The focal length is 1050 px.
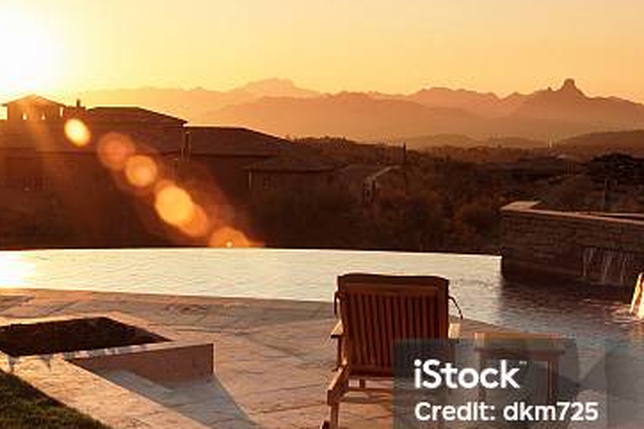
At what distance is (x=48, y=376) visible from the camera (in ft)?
26.1

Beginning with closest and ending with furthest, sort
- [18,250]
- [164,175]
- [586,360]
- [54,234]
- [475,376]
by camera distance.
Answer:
1. [475,376]
2. [586,360]
3. [18,250]
4. [54,234]
5. [164,175]

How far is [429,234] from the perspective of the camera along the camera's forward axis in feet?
102

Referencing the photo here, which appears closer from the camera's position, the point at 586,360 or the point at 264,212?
the point at 586,360

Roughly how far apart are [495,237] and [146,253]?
12.5 metres

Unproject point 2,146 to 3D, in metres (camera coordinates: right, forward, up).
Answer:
(-14.52, 47.65, 3.07)

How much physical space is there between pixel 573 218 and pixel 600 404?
10.9 meters

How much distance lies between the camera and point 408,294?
7.19 m

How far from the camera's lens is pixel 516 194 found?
4133 centimetres

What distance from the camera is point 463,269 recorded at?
19828 mm

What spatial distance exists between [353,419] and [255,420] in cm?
79

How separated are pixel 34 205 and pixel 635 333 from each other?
91.9ft

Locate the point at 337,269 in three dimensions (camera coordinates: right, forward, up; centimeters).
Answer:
(28, 1941, -102)

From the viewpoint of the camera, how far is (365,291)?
23.7 feet

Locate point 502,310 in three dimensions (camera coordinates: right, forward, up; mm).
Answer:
(2484, 14488, -1324)

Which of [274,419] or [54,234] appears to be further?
[54,234]

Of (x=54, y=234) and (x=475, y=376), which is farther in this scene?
(x=54, y=234)

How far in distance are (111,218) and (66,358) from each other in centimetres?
2617

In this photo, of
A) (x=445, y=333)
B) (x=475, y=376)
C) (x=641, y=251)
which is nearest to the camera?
(x=445, y=333)

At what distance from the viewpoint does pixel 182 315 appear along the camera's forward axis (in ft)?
39.2

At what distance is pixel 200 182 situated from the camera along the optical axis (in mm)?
44137

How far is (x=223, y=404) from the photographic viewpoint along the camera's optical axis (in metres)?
8.06

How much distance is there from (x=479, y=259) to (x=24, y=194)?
22.4 meters
